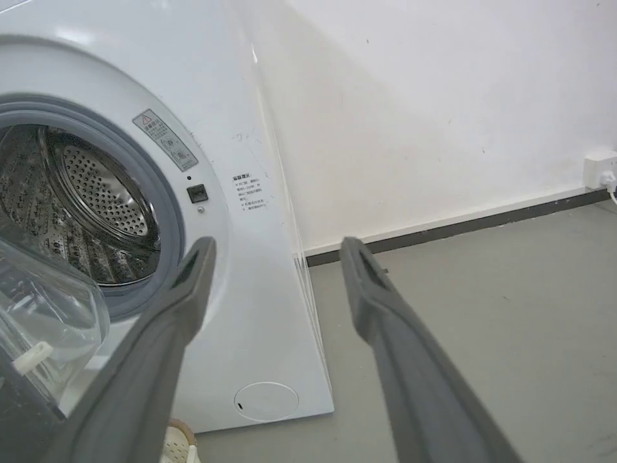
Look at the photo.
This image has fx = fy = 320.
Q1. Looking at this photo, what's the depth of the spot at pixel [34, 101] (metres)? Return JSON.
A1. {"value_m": 0.324}

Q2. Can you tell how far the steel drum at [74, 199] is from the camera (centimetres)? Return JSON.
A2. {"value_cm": 73.9}

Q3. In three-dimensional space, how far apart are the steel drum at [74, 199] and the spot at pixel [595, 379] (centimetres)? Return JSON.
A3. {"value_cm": 115.8}

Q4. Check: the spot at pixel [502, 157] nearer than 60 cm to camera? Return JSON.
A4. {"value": false}

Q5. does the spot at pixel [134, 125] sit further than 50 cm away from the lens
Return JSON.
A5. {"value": false}

